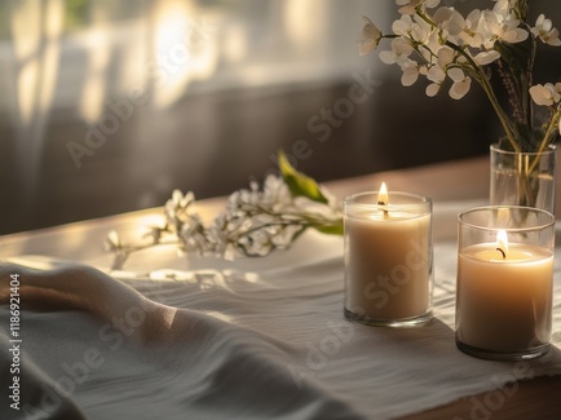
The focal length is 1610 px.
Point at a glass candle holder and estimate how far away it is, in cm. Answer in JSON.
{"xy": [504, 282], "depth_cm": 109.9}
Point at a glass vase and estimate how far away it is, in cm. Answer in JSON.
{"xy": [522, 178], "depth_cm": 119.1}
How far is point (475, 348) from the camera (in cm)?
110.3
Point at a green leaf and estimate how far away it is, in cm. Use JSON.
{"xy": [299, 181], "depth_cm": 136.6}
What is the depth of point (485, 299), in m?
1.101
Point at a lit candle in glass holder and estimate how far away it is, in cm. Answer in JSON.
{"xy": [388, 257], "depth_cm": 117.2}
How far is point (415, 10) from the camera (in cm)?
114.9
